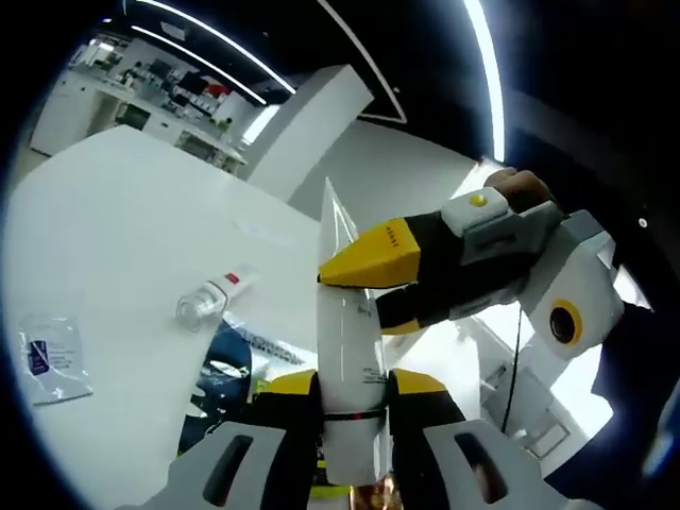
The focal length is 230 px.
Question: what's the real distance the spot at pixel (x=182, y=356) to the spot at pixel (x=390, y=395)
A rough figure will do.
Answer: 15 centimeters

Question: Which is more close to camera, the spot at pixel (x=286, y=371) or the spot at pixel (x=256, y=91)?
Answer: The spot at pixel (x=286, y=371)

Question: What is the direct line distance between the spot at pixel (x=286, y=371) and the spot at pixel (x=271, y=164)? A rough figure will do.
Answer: 269 centimeters

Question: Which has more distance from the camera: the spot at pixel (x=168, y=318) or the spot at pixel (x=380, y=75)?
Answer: The spot at pixel (x=380, y=75)

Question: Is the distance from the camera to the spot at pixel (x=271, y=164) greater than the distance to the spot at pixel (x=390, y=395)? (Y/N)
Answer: Y

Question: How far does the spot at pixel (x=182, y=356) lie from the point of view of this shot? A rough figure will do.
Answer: 12 centimeters

